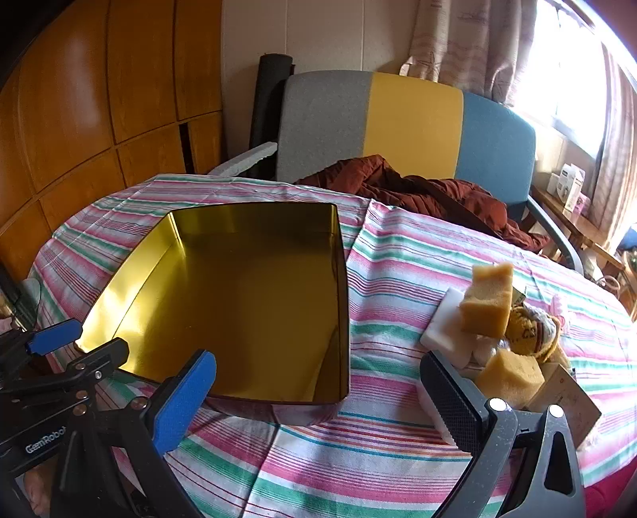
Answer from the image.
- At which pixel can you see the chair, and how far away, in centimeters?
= (414, 124), 73.7 cm
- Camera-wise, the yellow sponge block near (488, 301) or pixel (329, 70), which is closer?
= yellow sponge block near (488, 301)
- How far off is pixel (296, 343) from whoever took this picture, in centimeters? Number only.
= 23.1
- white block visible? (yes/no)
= yes
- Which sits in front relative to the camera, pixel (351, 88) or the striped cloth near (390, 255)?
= striped cloth near (390, 255)
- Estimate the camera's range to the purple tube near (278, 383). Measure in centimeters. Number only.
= not in this picture
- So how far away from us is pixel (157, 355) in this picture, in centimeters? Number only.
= 20.9
